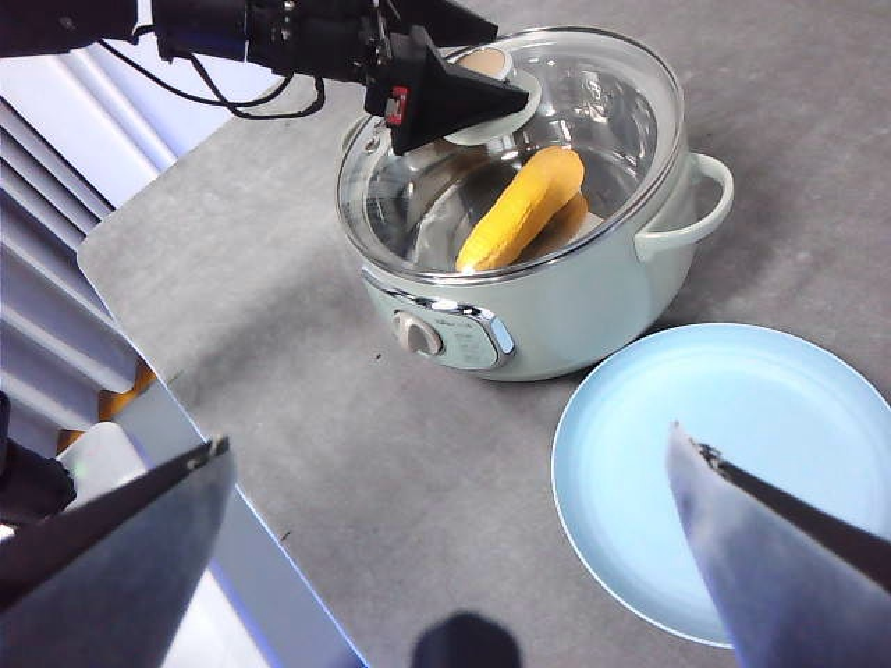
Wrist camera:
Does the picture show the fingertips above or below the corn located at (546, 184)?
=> below
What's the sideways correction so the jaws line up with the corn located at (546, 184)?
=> 0.067 m to the right
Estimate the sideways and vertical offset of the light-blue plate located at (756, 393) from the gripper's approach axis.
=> 0.195 m to the right; 0.112 m down
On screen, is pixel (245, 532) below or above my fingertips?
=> below
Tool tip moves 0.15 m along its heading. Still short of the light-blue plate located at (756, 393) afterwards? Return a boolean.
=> true
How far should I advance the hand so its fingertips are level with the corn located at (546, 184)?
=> approx. 0.357 m
